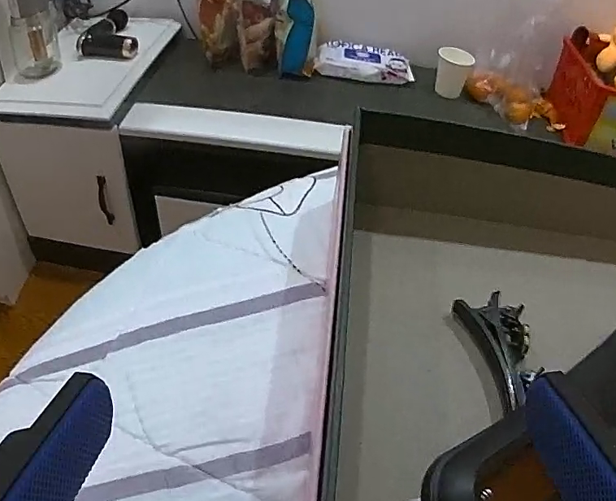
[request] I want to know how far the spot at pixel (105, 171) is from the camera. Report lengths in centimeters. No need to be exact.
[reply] about 85 centimeters
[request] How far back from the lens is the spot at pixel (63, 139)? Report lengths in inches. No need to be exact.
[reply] about 31 inches
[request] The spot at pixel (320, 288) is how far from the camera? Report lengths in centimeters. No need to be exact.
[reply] about 22 centimeters
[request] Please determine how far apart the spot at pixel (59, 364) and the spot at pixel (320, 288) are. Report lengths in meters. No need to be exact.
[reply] about 0.12 meters
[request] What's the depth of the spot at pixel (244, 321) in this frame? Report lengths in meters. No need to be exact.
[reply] about 0.20 meters
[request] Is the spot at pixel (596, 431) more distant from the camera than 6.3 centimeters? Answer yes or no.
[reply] yes
